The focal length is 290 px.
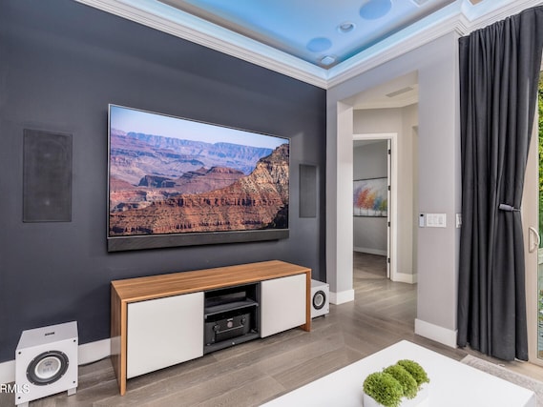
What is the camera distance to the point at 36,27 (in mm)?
2037

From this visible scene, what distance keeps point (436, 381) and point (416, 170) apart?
13.2 feet

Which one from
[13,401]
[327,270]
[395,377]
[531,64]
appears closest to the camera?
[395,377]

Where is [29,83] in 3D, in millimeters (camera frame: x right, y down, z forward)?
(-1682, -834, 2009)

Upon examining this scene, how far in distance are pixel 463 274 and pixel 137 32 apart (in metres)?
3.39

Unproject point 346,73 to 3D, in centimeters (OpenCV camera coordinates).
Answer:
(89, -153, 346)

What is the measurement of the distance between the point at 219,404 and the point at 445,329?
1988 millimetres

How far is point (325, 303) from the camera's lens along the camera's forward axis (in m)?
3.14

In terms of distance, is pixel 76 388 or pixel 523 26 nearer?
pixel 76 388

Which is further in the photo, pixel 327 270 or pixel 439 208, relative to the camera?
pixel 327 270

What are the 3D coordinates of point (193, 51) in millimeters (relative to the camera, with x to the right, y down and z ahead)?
(-732, -1416, 2722)

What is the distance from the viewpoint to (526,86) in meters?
2.18

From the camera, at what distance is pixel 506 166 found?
2305 millimetres

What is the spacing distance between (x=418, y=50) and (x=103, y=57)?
277cm

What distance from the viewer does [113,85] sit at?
2323 mm

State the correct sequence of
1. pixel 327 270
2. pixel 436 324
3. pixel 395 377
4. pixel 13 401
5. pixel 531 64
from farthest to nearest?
pixel 327 270, pixel 436 324, pixel 531 64, pixel 13 401, pixel 395 377

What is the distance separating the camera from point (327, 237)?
3724mm

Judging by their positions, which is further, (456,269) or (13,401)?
(456,269)

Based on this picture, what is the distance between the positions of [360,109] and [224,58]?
9.19 feet

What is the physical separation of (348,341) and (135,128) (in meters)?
2.58

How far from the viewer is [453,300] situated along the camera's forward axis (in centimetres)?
252

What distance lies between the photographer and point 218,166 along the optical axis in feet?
9.14

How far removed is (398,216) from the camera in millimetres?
4881
